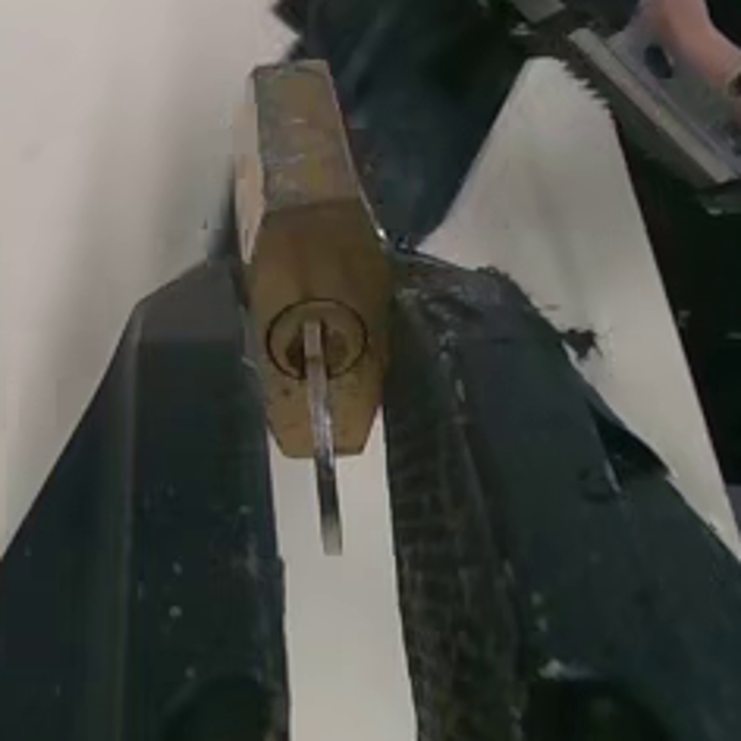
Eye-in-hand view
Input: Width across the brass padlock, please.
Output: Approximately 1.1 cm.
Input: Checking: how far is the brass padlock from my camera right now?
Output: I'd say 9.6 cm.
Input: Let me know the depth of the key.
Output: Around 9.4 cm.
